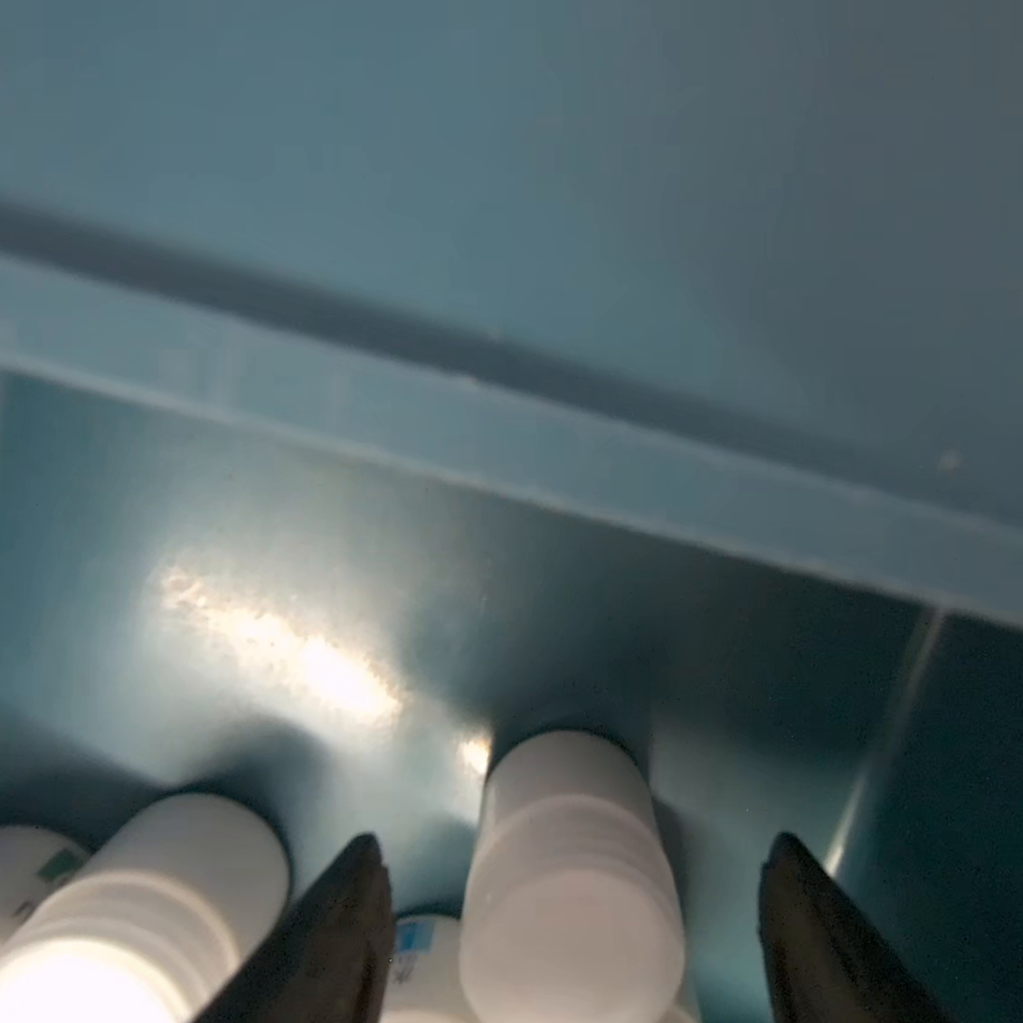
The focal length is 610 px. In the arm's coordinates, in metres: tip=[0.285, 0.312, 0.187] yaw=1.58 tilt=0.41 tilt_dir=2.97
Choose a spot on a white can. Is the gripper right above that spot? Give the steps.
White can: at (571, 920)
Going straight down, the gripper lands at: (569, 878)
Offset right in the image ≈ -0.001 m
Offset up in the image ≈ 0.000 m
Image right, in the arm's axes = (cos(yaw), sin(yaw)) = (cos(1.58), sin(1.58)) = (-0.009, 1.000)
Image up, in the arm's axes = (-sin(yaw), cos(yaw)) = (-1.000, -0.009)
Move = offset right × image right + offset up × image up = -0.001 × (-0.009, 1.000) + 0.000 × (-1.000, -0.009) = (0.000, -0.001) m
Target = tip + move = (0.285, 0.312) + (0.000, -0.001) = (0.285, 0.311) m
Length of the move = √(0.000² + (-0.001)²) = 0.001 m
Lined up (within 0.02 m)? 0.001 < 0.02, so yes
